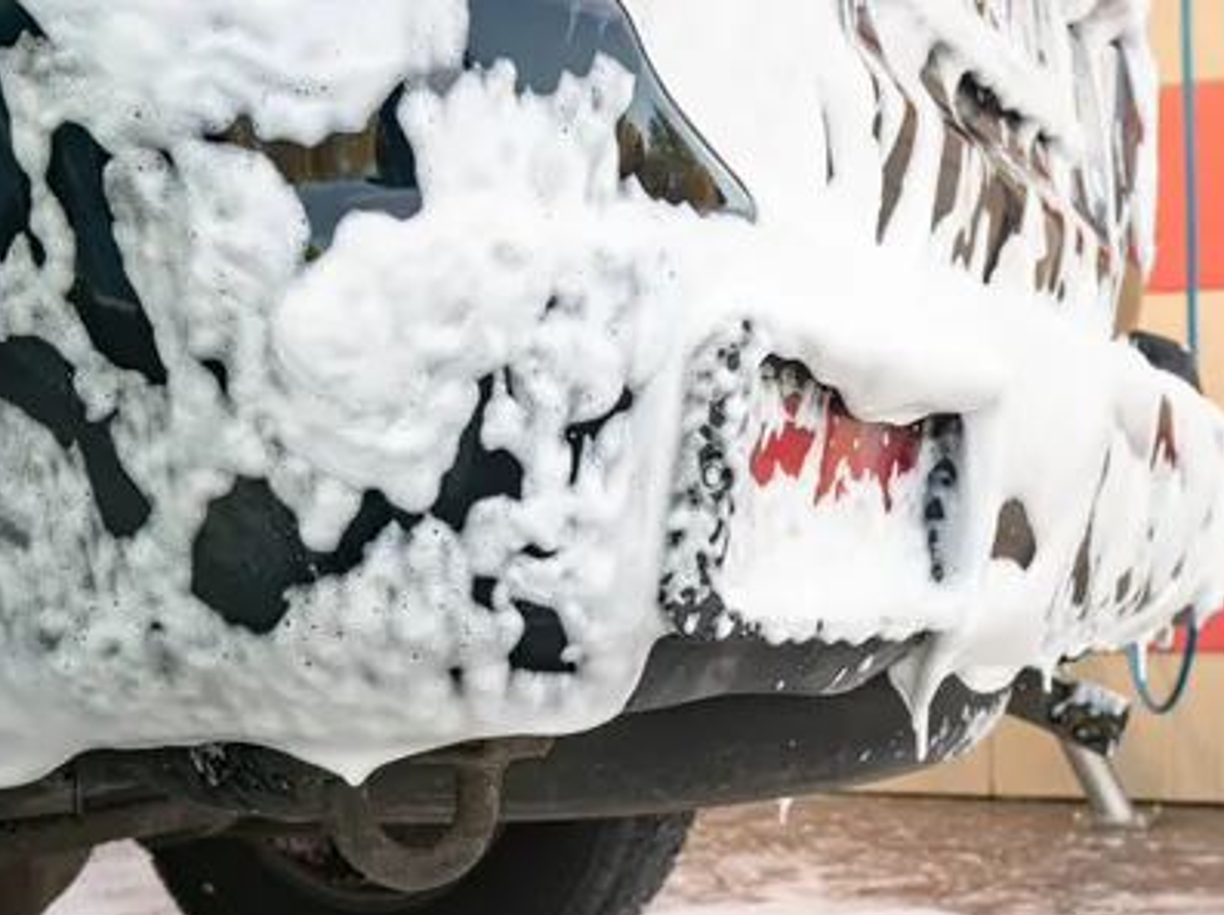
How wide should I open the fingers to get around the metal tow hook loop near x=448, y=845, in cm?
Just about 8.5 cm.
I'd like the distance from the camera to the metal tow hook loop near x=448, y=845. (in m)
Roughly 1.911 m.
